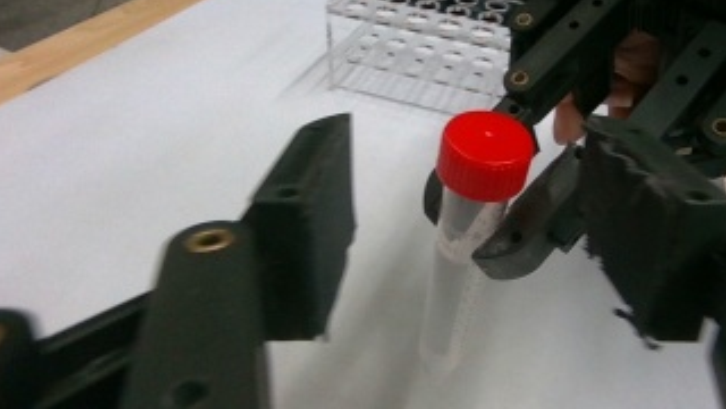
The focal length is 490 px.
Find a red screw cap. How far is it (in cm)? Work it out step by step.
Position in the image: (486, 151)
Opposite edges: (442, 142), (526, 170)
Apparent size = √((526 − 442)² + (170 − 142)²) = 89 px
Real size ≈ 2.0 cm
Depth = focal length × real size / apparent size = 490 × 2.0 / 89 = 11.0 cm
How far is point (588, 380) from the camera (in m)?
0.227
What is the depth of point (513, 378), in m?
0.226
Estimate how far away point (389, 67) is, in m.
0.384
